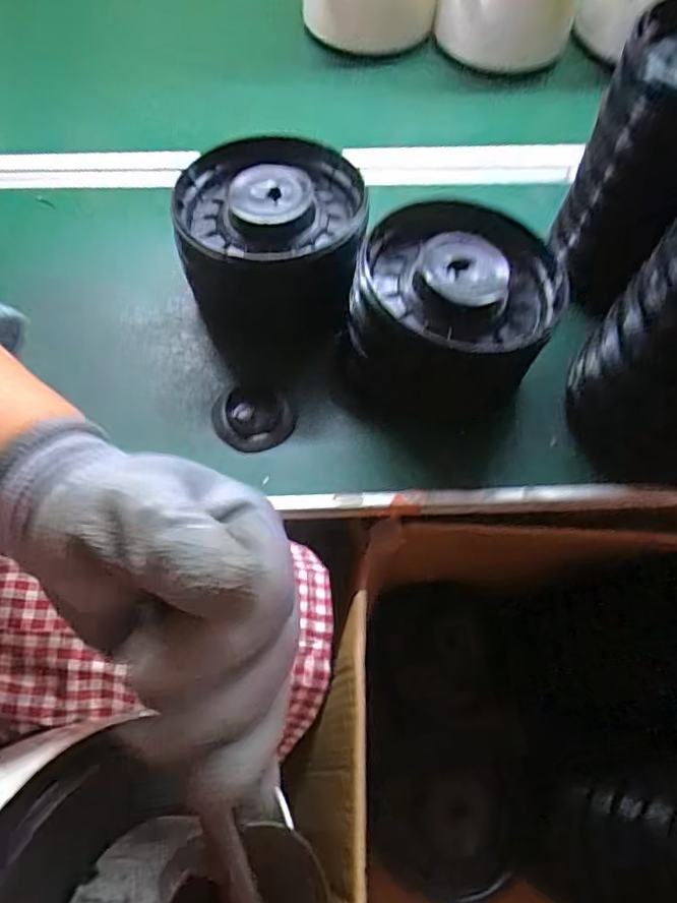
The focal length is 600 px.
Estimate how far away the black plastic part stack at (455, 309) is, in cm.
43.9
